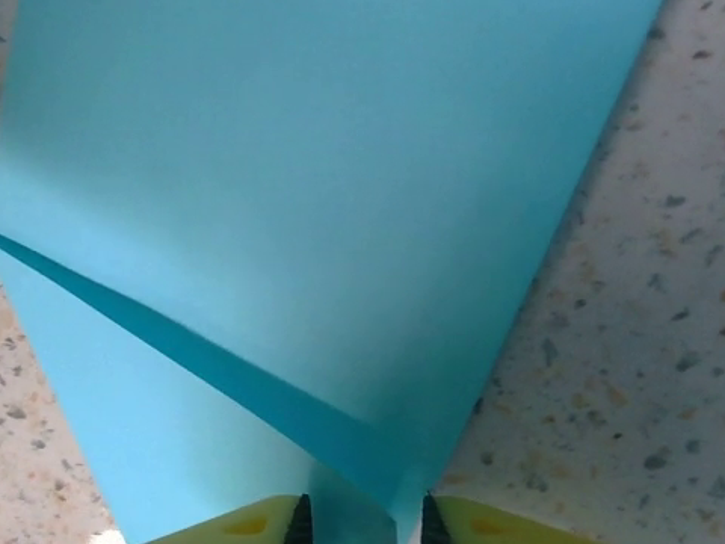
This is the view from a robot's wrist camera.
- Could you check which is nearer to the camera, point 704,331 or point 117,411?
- Point 704,331
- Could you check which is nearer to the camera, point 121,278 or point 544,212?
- Point 544,212
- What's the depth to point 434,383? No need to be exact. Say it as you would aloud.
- Ten centimetres
